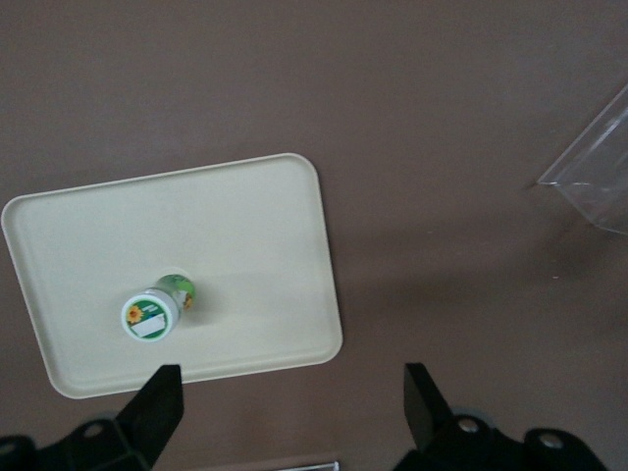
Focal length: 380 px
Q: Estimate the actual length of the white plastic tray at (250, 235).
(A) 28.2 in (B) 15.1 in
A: B
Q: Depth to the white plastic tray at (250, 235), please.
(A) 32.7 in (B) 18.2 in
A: B
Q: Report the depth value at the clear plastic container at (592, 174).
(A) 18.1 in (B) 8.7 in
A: A
